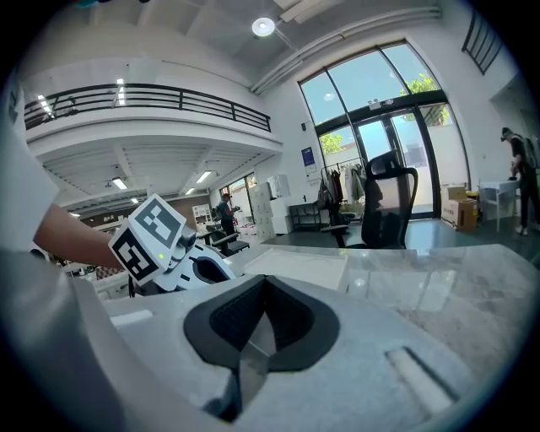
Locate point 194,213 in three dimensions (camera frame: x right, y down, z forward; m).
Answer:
(-3.288, -0.037, 5.204)

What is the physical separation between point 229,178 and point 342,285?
556.9 cm

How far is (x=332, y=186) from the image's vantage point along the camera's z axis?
105.06 inches

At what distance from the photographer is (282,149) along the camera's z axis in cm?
355.7

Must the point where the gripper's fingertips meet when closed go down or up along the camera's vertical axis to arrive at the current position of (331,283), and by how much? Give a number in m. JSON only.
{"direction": "down", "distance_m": 0.080}

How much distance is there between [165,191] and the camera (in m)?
4.597

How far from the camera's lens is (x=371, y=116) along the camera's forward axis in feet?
6.561

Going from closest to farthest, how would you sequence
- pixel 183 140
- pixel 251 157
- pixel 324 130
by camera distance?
pixel 183 140 < pixel 324 130 < pixel 251 157

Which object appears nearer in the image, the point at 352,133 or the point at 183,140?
the point at 183,140

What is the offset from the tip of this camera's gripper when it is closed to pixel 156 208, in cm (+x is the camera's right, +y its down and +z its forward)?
(-13.2, -5.9, 2.2)

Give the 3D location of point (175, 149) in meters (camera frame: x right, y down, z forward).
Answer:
(-2.189, -1.518, 2.439)

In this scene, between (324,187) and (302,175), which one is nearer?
(324,187)

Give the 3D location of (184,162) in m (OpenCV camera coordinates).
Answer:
(-2.409, -1.475, 3.121)

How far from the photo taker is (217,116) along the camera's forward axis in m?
2.371

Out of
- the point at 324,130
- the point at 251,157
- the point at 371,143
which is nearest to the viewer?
the point at 371,143

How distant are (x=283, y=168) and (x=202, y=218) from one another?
4162 millimetres

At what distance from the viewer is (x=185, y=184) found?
4426 millimetres

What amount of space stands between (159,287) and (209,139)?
2675mm

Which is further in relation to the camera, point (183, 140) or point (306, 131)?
point (306, 131)

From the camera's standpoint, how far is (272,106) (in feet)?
11.201

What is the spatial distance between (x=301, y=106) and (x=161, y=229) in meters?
4.181

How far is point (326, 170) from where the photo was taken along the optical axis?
9.527 ft

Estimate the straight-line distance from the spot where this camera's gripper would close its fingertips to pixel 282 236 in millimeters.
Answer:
3303

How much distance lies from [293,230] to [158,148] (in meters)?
3.899

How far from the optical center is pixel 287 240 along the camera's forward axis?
2.947 metres

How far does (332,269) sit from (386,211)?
2.697 ft

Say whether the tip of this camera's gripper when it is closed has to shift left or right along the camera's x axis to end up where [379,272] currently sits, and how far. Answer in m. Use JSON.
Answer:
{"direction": "right", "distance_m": 0.318}
